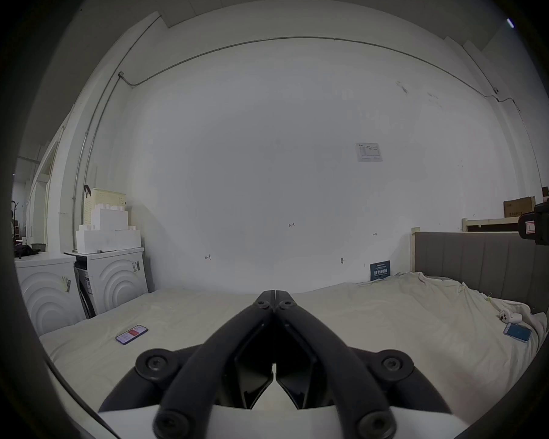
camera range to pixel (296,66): 1254 millimeters
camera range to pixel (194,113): 1301 millimeters
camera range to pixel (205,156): 1268 millimeters
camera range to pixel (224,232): 1229 millimeters
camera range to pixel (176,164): 1292 millimeters
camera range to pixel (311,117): 1213 millimeters
